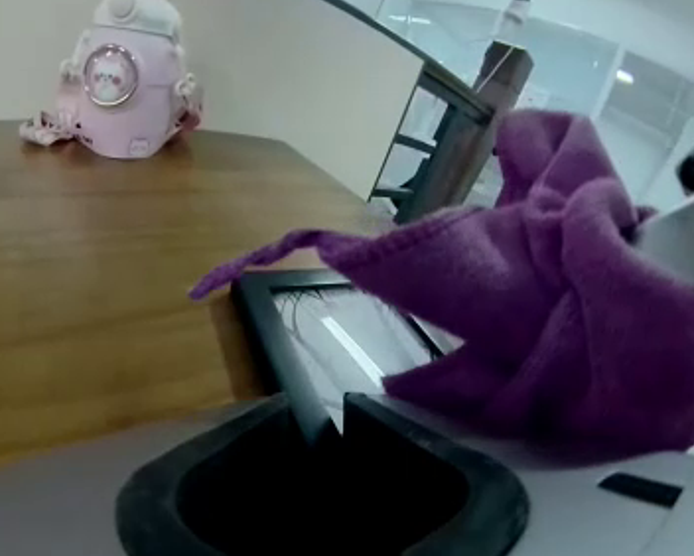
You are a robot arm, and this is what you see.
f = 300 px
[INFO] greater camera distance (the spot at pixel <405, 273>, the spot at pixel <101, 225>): the spot at pixel <101, 225>
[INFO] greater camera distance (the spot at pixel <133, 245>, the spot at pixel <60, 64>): the spot at pixel <60, 64>
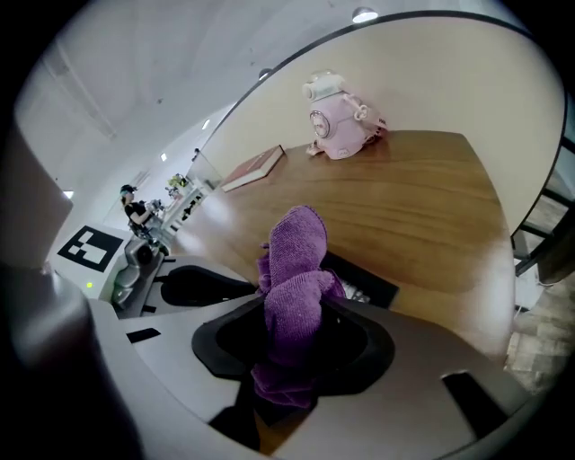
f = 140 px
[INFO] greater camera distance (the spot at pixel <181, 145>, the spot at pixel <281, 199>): the spot at pixel <181, 145>
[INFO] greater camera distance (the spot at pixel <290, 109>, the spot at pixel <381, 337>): the spot at pixel <290, 109>
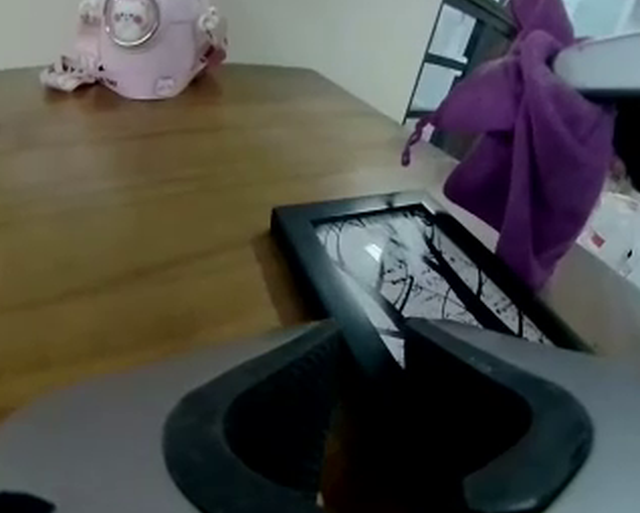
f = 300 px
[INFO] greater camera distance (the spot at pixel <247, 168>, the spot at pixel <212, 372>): the spot at pixel <247, 168>
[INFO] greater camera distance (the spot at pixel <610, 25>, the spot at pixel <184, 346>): the spot at pixel <610, 25>
